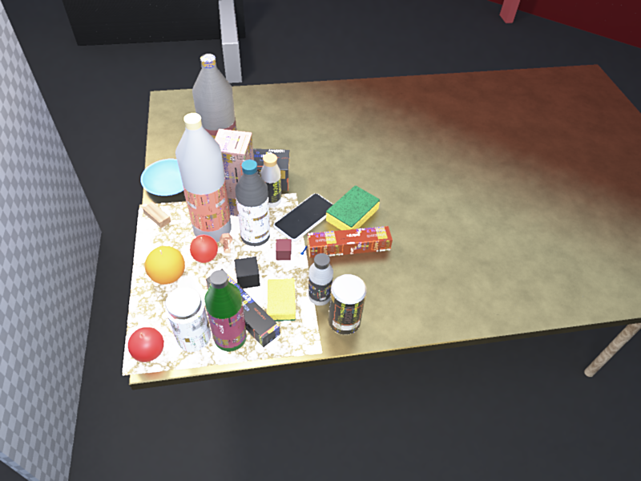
Measured point to point, the block near <247, 272> and the bolt near <226, 242> are 0.120 m apart.
When the bottle near <225, 313> and the block near <247, 272> are compared by distance to the camera, the closer is the bottle.
Looking at the jar near <188, 319> and the bolt near <226, 242>, what sits nearer the lens is the jar.
Straight-line distance, the jar near <188, 319> to the spot at <497, 385>: 1.107 m.
The nearer to the camera, of the spot at <497, 385> and the spot at <308, 246>, is the spot at <308, 246>.
Subtracting the depth of the spot at <217, 151> from that of the spot at <316, 211> gives 0.224 m.
